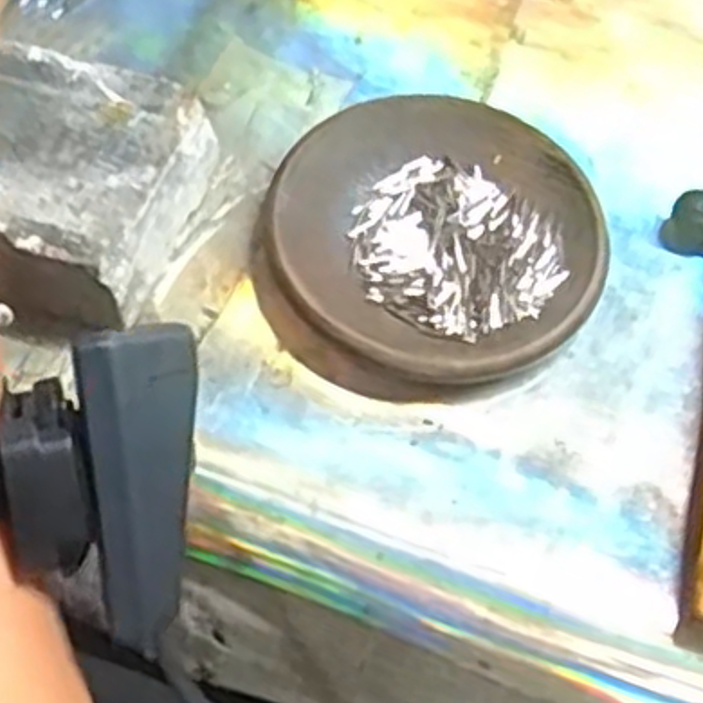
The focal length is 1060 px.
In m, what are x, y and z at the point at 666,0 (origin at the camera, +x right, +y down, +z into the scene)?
(0.136, -0.151, 0.441)

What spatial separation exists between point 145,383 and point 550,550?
0.135 metres

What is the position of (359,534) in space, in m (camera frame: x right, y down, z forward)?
(0.003, 0.054, 0.328)

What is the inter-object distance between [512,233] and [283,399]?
0.101 meters

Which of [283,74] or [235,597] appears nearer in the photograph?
[235,597]

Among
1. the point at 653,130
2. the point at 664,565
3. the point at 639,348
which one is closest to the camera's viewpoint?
the point at 664,565

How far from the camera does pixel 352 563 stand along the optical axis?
1.086 ft

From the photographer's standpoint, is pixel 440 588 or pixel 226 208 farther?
pixel 226 208

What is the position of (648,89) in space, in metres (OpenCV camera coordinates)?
(0.121, -0.107, 0.420)

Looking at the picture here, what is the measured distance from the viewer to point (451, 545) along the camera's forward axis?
323mm

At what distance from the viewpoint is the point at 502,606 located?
0.325m

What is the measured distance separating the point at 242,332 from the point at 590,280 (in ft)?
0.385

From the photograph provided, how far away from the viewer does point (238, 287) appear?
14.28 inches

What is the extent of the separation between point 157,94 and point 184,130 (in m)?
0.018

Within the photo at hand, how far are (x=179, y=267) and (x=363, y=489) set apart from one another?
10.4cm

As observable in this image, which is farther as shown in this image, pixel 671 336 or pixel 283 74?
pixel 283 74

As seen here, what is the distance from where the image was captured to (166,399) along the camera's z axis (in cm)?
26.3

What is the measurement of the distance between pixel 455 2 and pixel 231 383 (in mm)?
200

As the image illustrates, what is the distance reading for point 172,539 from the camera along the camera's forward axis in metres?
0.266

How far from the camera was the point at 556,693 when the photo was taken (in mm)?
322

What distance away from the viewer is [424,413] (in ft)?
1.115

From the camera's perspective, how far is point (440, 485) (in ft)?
1.080

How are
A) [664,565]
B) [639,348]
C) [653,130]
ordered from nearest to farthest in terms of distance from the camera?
[664,565], [639,348], [653,130]
